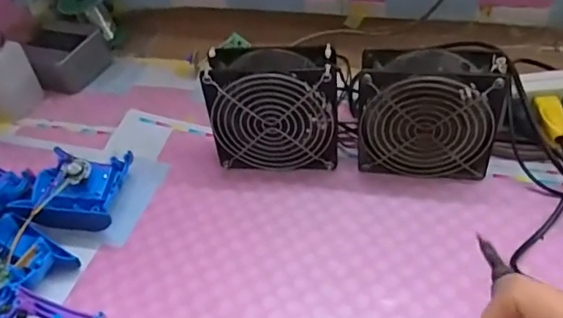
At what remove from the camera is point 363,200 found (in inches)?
18.91

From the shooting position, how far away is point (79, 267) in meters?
0.450

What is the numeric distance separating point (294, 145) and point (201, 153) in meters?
0.111

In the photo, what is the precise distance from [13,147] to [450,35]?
0.519 m

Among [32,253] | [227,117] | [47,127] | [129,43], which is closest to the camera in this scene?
[32,253]

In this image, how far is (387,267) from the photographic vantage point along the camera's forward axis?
1.405 feet

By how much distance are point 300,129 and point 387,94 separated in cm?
8.8

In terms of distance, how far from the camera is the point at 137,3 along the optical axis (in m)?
0.720

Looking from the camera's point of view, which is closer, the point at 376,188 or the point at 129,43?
the point at 376,188

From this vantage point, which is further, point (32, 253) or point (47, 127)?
point (47, 127)

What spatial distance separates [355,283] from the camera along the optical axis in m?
0.423

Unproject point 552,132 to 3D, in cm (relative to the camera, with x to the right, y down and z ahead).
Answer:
(25.1, -2.5, 47.7)

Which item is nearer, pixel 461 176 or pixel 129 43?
pixel 461 176

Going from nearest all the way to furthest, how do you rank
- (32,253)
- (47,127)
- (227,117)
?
1. (32,253)
2. (227,117)
3. (47,127)

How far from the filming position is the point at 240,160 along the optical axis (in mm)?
517

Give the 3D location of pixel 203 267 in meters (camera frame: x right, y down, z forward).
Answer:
(-0.066, 0.093, 0.439)

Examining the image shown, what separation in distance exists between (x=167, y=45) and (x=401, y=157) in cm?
36.6

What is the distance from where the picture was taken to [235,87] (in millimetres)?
456

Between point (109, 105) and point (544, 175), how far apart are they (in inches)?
19.11

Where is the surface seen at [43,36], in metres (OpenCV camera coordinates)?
(-0.322, -0.166, 0.696)

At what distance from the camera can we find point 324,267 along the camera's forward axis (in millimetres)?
436

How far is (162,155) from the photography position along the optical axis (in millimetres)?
551

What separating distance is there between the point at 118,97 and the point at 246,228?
284 mm
